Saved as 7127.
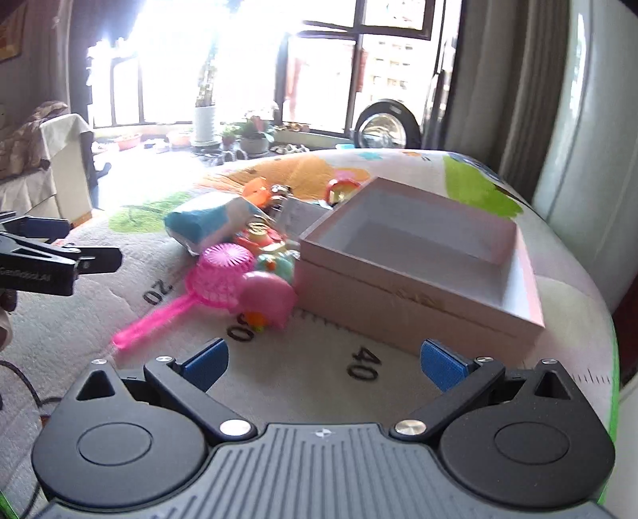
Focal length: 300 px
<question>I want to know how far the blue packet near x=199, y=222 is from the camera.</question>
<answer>28 centimeters.</answer>
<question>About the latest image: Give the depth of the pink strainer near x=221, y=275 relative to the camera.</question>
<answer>The camera is 25 centimeters from the pink strainer near x=221, y=275.</answer>
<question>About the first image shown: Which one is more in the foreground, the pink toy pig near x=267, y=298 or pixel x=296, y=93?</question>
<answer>The nearer one is the pink toy pig near x=267, y=298.</answer>
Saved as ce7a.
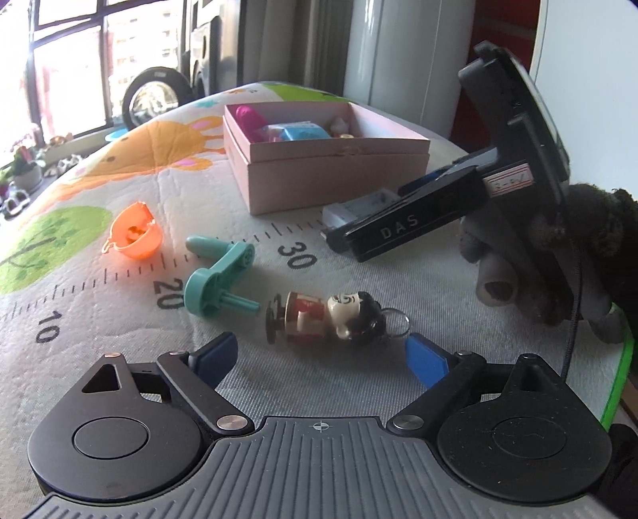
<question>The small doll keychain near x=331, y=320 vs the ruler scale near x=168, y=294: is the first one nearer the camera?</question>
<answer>Yes</answer>
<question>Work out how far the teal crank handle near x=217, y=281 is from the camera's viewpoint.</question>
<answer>Roughly 17 centimeters.</answer>
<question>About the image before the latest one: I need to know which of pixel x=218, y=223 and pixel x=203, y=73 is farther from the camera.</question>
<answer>Pixel x=203, y=73 lies farther out.</answer>
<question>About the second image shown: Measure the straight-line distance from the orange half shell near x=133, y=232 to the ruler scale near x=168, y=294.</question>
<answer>I get 8 centimeters.</answer>
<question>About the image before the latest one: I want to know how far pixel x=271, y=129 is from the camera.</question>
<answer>Somewhere near 240 centimeters.</answer>
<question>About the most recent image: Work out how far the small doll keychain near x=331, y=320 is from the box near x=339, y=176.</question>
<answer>My estimate is 17 centimeters.</answer>
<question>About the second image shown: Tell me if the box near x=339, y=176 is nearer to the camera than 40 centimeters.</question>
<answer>Yes</answer>
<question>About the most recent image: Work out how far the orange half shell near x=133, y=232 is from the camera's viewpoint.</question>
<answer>Close to 22 centimeters.</answer>
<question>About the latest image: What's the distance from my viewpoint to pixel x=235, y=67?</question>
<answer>Depth: 74 centimeters.</answer>
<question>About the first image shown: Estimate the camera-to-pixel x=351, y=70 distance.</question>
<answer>The depth is 214 centimeters.</answer>
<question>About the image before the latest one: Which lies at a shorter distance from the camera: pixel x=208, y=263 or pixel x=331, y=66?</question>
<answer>I'd say pixel x=208, y=263.</answer>
